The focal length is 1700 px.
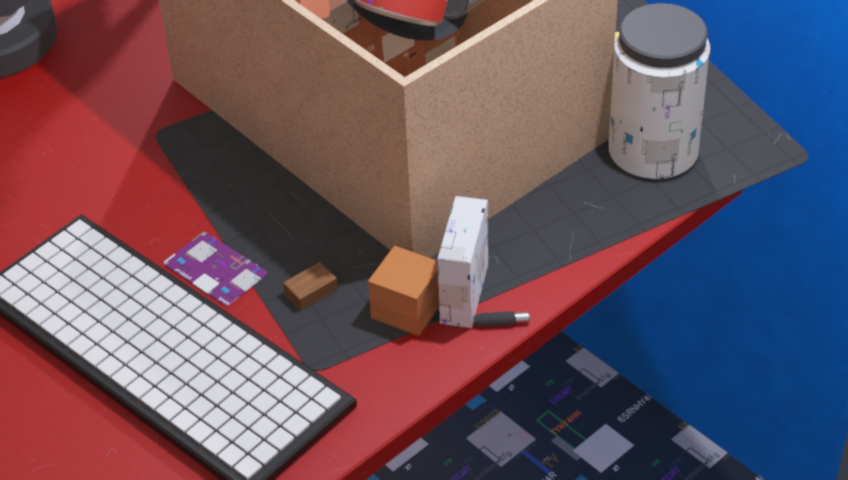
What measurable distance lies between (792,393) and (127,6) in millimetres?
1021

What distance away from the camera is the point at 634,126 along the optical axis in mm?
1606

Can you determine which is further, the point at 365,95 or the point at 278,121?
the point at 278,121

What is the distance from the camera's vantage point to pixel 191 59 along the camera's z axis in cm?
172.2

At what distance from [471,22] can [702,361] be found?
32.25 inches

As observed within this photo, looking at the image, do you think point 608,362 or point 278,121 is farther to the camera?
point 608,362

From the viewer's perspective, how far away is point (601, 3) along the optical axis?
1.558 m

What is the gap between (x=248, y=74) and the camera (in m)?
1.638

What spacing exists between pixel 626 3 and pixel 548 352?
879 mm

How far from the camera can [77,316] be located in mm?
1530

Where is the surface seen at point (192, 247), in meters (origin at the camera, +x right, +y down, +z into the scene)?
(-0.218, 0.007, 1.605)

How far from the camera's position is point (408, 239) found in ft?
5.104

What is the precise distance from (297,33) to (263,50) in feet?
0.257

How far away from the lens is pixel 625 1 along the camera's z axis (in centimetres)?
185.0

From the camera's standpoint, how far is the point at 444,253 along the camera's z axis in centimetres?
147.1

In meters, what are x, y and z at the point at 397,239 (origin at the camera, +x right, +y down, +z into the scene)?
(-0.024, 0.000, 1.573)

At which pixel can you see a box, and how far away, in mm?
[463, 261], 1464 mm

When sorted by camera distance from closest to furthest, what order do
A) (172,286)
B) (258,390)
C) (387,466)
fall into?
(258,390) → (172,286) → (387,466)

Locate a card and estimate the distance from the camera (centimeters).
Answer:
[215, 268], 158.5 centimeters
